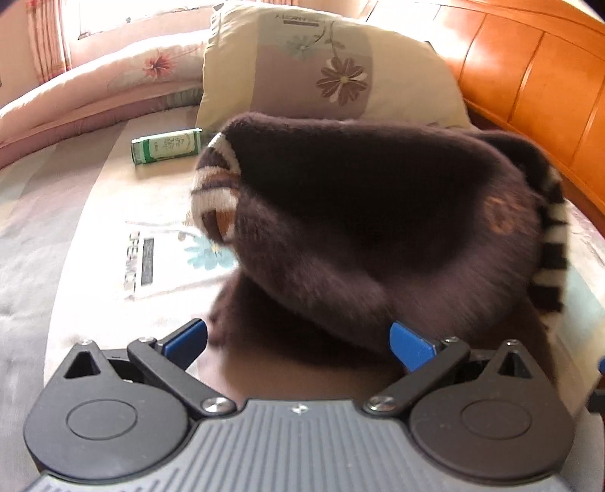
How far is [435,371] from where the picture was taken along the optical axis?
0.072m

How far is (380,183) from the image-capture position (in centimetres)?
22.1

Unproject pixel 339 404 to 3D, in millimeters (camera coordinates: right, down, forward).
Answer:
(11, 36, 60)

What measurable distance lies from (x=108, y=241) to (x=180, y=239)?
0.321 ft

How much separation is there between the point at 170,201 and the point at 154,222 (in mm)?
44

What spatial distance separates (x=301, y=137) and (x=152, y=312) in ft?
0.662

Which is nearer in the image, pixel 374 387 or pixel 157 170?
pixel 374 387

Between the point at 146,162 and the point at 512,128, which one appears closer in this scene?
the point at 146,162

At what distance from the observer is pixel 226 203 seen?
21.7cm

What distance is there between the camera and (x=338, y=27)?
0.438 meters

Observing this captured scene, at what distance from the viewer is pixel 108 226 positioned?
307 mm

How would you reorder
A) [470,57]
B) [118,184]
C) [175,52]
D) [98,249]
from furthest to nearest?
[470,57], [175,52], [118,184], [98,249]

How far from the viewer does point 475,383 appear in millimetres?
59

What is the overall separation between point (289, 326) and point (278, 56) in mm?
474

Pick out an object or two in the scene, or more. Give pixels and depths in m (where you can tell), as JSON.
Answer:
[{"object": "small green box", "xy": [166, 146], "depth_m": 0.416}, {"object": "floral pillow", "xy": [321, 72], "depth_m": 0.462}, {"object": "rolled pink flowered quilt", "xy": [114, 91], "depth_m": 0.530}, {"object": "orange wooden headboard", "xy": [537, 87]}]

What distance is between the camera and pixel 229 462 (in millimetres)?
42

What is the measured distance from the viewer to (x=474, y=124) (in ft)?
2.417

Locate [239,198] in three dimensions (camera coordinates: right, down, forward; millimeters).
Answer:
(-42, -42, 217)
